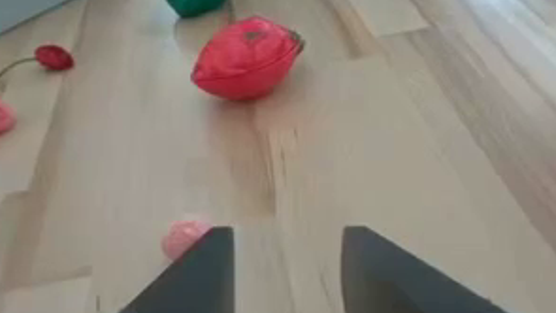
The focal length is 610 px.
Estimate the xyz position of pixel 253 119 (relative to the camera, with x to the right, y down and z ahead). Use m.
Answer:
(-0.016, -0.023, 0.378)

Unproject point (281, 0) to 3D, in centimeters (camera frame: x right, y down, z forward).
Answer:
(0.2, -13.3, 51.8)

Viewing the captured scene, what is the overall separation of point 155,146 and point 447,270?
0.188 meters

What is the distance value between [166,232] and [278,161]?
75mm

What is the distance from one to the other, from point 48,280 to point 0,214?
0.232 feet

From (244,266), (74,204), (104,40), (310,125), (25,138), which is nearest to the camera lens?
(244,266)

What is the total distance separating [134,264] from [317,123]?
0.138m

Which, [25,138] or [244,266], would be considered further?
[25,138]

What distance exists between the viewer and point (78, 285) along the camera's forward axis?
0.286m

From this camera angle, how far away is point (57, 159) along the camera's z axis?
1.223ft

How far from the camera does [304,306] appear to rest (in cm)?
26.0

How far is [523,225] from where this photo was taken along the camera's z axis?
0.281m

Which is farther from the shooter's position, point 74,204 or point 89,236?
point 74,204

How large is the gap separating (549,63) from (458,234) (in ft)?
0.532

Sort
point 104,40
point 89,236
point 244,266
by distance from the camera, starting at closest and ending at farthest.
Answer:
point 244,266 → point 89,236 → point 104,40

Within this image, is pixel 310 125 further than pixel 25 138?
No

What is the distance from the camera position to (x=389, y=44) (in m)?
0.432

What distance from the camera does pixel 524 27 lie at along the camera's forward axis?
0.425 m

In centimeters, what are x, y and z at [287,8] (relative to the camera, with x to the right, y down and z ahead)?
(0.7, -12.2, 50.3)

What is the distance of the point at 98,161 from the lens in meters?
0.365

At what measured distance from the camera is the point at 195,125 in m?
0.382

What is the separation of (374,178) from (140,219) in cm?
12.4

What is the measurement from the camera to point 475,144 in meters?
0.332
